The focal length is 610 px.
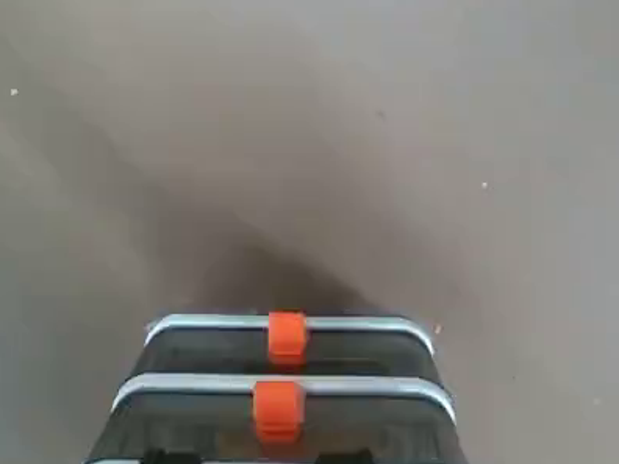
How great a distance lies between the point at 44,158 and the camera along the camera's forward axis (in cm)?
25.0

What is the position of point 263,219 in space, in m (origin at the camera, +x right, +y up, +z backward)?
(-0.020, 0.005, -0.256)

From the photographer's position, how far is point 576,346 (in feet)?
0.898

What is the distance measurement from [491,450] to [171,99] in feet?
0.734

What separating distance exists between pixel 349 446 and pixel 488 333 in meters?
0.109

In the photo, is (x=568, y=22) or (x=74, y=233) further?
(x=74, y=233)

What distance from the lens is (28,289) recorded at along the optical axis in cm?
27.0

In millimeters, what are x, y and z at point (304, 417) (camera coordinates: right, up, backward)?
(-2, -63, -201)

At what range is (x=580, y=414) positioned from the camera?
0.939ft

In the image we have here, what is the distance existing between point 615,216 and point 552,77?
6.5 cm

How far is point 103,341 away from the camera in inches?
10.95

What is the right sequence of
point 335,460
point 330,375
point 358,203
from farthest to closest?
point 358,203 > point 330,375 > point 335,460

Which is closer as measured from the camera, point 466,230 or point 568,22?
point 568,22

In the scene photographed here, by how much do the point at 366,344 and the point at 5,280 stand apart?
16.4 centimetres

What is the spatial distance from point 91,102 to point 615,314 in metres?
0.240

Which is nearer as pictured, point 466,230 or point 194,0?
point 194,0

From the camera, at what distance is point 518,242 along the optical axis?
0.845 feet

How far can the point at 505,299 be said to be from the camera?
26.6 cm

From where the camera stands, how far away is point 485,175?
248 millimetres

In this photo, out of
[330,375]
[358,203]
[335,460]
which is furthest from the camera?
[358,203]

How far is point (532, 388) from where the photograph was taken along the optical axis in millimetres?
282

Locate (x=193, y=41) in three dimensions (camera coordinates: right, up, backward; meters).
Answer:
(-0.044, 0.071, -0.233)

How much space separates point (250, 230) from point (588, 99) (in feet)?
0.467
